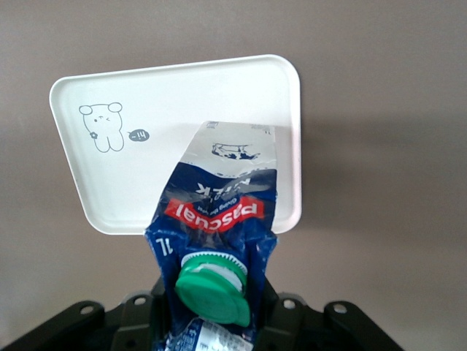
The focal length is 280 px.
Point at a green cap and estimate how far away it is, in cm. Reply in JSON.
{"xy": [211, 283], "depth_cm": 11.8}
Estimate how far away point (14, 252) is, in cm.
47.1
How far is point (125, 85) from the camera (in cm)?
34.3
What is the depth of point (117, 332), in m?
0.09
